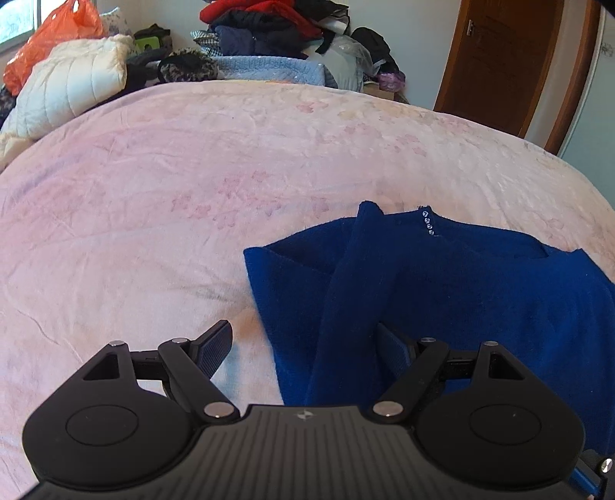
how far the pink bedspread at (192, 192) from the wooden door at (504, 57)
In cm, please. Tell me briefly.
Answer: About 258.5 cm apart.
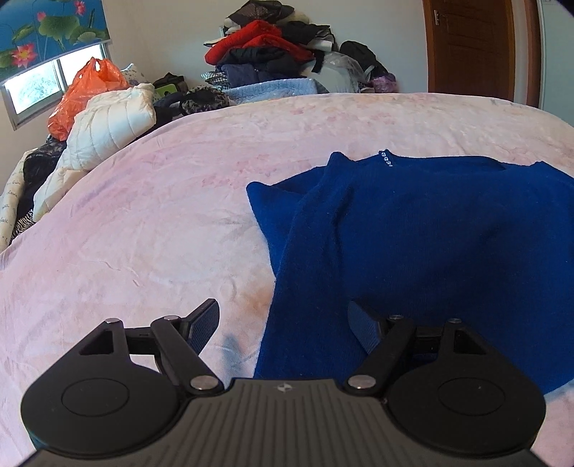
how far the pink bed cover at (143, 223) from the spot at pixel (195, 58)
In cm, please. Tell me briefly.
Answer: About 262.6 cm apart.
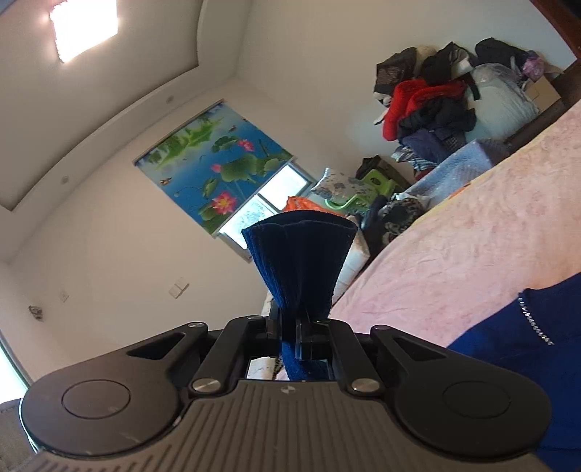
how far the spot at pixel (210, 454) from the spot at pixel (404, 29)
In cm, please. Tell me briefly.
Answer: About 250.8 cm apart.
